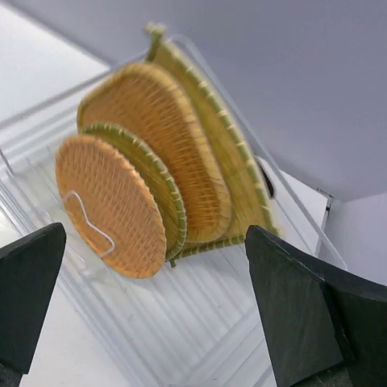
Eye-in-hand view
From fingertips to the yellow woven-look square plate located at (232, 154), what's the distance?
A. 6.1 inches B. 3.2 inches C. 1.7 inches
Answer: A
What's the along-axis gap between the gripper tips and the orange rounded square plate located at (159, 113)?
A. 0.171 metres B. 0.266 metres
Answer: A
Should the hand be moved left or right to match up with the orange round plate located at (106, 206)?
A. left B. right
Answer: A
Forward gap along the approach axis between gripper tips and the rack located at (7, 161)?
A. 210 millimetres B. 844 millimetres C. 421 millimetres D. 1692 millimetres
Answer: A
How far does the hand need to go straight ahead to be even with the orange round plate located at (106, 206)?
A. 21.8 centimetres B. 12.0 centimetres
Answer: B
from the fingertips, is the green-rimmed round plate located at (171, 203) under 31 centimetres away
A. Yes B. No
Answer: A
